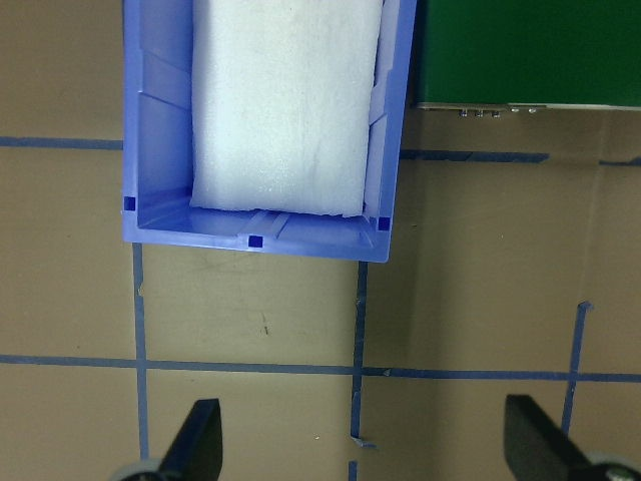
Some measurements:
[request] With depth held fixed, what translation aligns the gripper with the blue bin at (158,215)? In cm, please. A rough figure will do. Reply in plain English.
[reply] It needs 15 cm to the left and 5 cm up.
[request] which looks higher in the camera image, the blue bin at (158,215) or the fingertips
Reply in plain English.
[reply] In the camera image, the blue bin at (158,215) appears higher than the fingertips.
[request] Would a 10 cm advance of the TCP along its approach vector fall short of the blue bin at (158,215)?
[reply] yep
